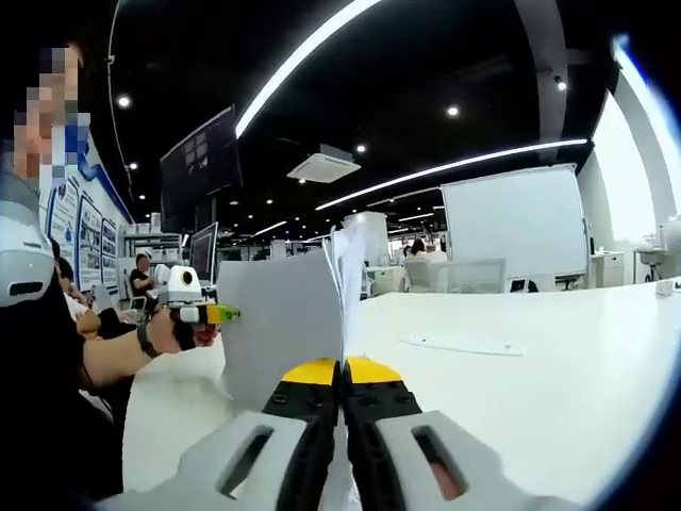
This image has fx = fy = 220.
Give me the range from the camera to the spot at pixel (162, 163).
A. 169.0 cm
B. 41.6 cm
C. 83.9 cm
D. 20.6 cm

C

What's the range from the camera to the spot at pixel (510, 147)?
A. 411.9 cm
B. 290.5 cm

B

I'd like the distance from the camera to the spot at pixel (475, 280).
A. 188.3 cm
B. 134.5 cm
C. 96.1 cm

C

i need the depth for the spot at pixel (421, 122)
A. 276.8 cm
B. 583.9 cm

A

